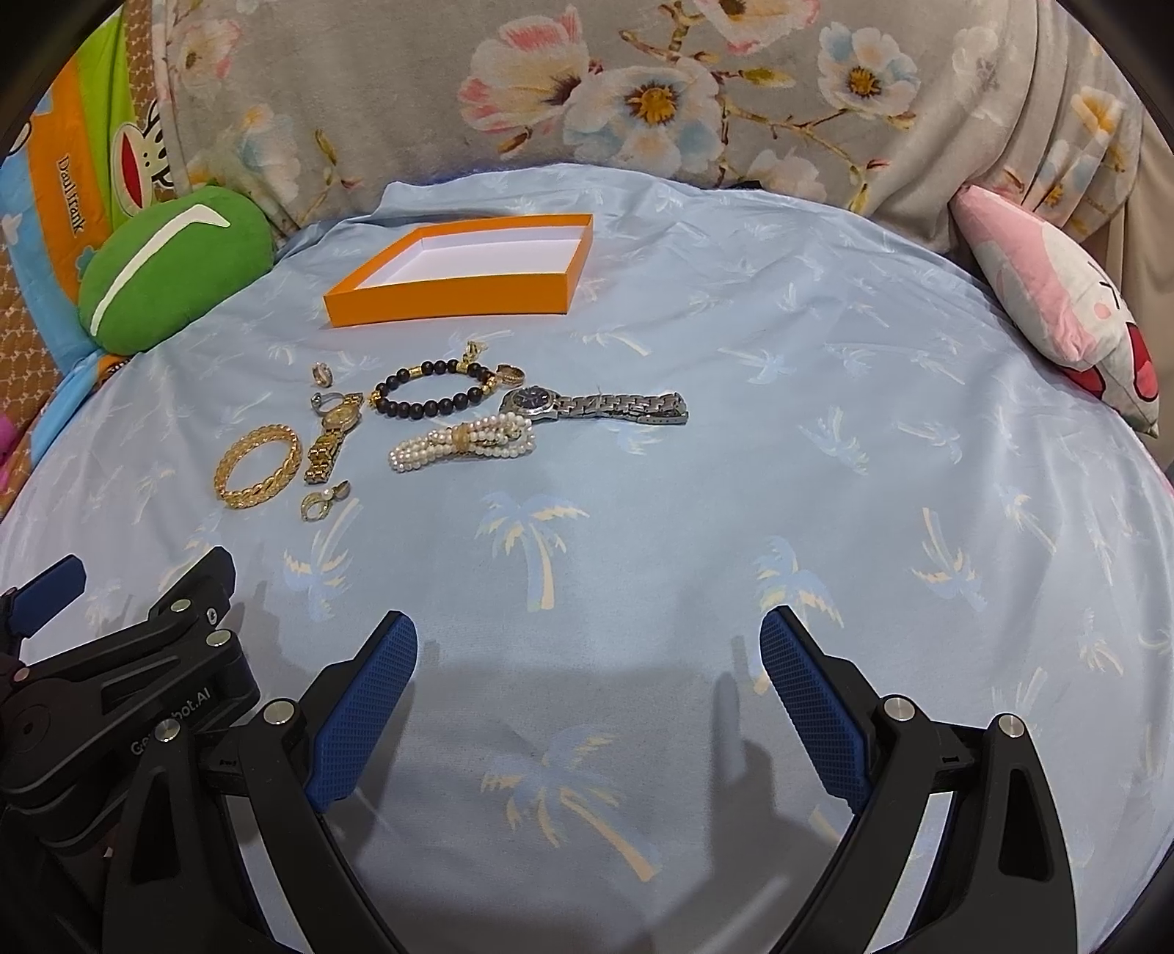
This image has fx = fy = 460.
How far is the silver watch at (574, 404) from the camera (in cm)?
22.6
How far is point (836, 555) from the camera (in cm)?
16.0
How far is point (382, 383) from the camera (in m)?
0.240
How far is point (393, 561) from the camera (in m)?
0.162
